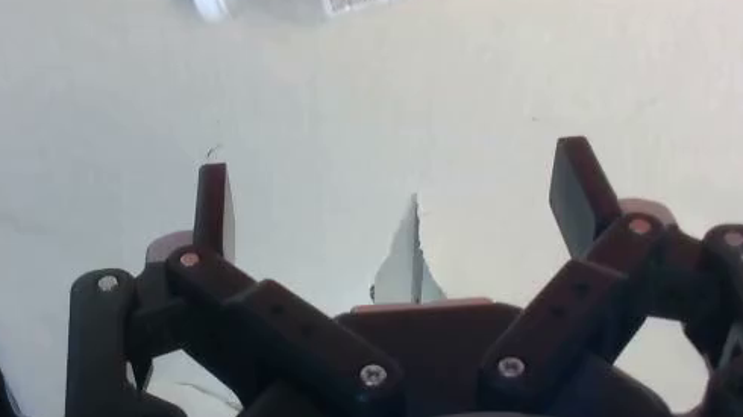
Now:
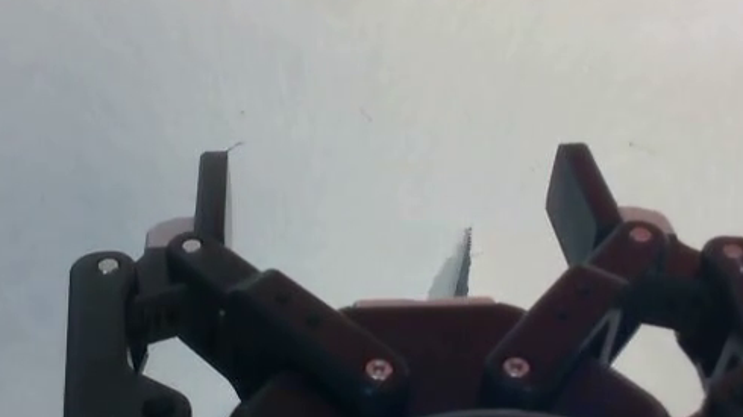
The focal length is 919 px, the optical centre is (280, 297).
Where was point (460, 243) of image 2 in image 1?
[409, 206]
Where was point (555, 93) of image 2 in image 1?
[463, 86]
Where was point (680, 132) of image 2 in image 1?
[572, 107]
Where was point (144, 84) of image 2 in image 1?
[138, 109]
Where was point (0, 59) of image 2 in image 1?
[28, 101]
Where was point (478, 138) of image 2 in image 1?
[407, 126]
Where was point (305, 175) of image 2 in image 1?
[274, 165]
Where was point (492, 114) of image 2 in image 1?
[414, 106]
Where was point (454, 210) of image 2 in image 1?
[399, 181]
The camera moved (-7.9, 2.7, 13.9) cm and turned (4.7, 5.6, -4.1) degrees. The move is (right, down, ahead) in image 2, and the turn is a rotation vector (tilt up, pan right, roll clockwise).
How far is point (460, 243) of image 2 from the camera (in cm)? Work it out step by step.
Match in image 1: (409, 206)
Lens distortion: small
Corrected for the turn = (409, 206) rotated by (-4.7, -5.6, 4.1) degrees = (321, 288)
Shift in x = 321 - 460 = -139 px
Pixels from centre = 321 - 280 = 41 px
Depth = (focal length * move right - pixels from centre * move ahead) / shift = (919 * (-7.9) - 41 * 13.9) / (-139) = (-7260.1 - 569.9) / (-139) = -7830 / (-139) = 56.3 cm
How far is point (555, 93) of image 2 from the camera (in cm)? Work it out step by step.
Match in image 1: (463, 86)
Lens distortion: small
Corrected for the turn = (463, 86) rotated by (-4.7, -5.6, 4.1) degrees = (381, 177)
Shift in x = 381 - 555 = -174 px
Pixels from centre = 381 - 280 = 101 px
Depth = (focal length * move right - pixels from centre * move ahead) / shift = (919 * (-7.9) - 101 * 13.9) / (-174) = (-7260.1 - 1403.9) / (-174) = -8664 / (-174) = 49.8 cm
